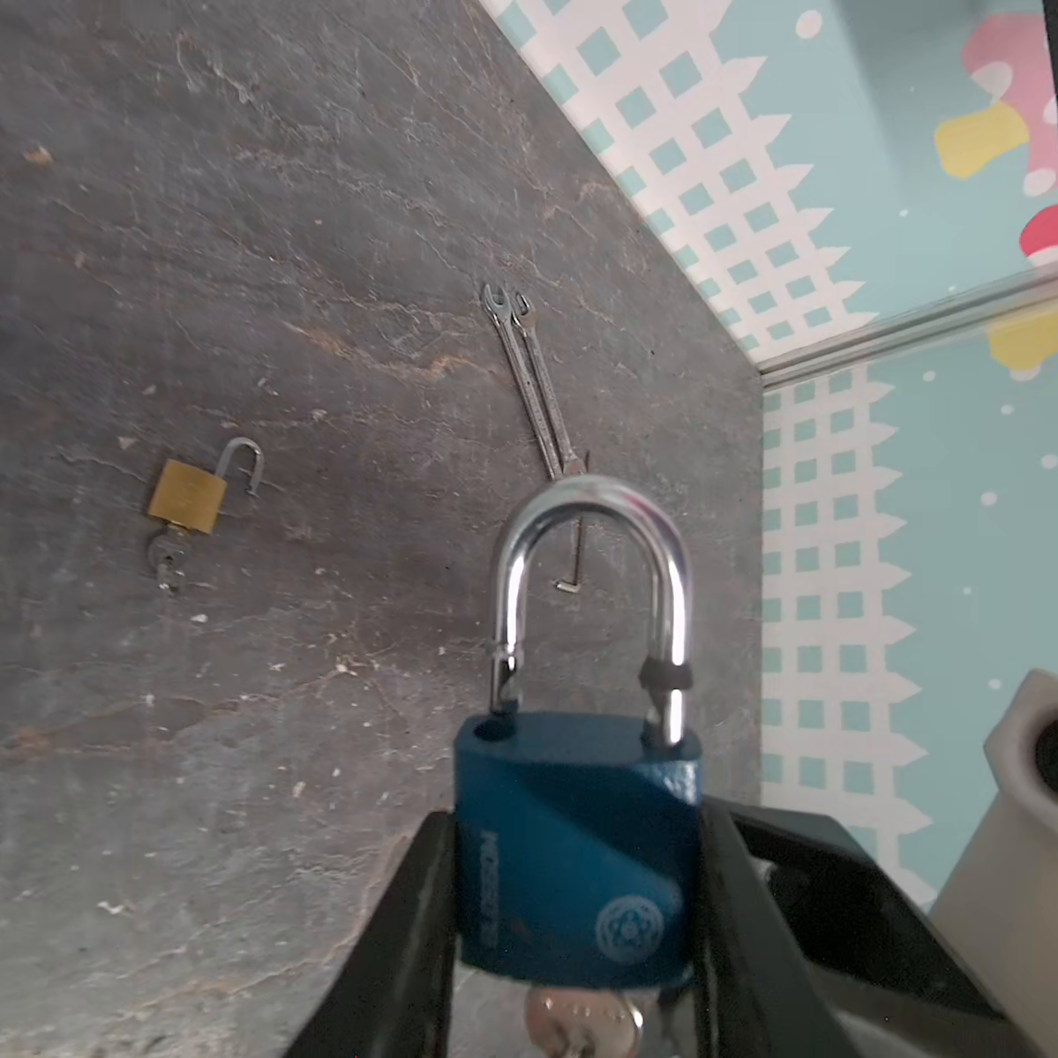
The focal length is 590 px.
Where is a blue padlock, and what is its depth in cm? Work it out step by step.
Pixel: (576, 788)
Edge pixels: (459, 732), (686, 732)
Size in pixels = 686 - 459 = 227 px
Physical size ≈ 3.5 cm
Depth = focal length × physical size / size in pixels = 590 × 3.5 / 227 = 9.1 cm
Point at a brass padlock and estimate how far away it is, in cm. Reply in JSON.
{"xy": [188, 494], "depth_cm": 25.6}
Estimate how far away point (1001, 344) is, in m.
0.706
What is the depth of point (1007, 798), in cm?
16.4
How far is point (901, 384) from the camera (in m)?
0.770
